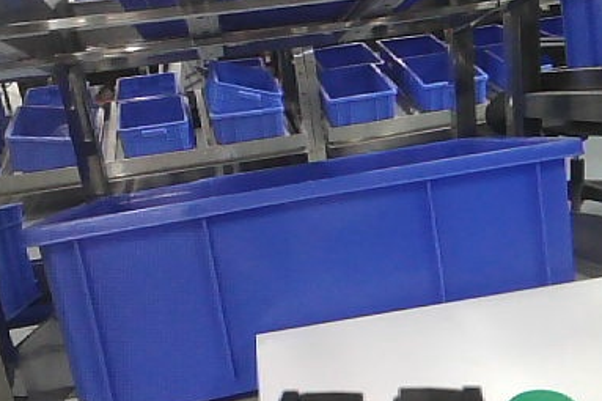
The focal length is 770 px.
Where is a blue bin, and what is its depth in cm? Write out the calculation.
Location: (168, 279)
Endpoints: (61, 320), (568, 211)
Span in pixels = √((568 − 61)² + (320 − 211)²) = 519 px
Actual span ≈ 43.9 cm
Depth = focal length × actual span / span in pixels = 770 × 43.9 / 519 = 65.1 cm
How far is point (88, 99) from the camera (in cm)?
122.7
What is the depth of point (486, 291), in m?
0.69
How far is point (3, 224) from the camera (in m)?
1.18
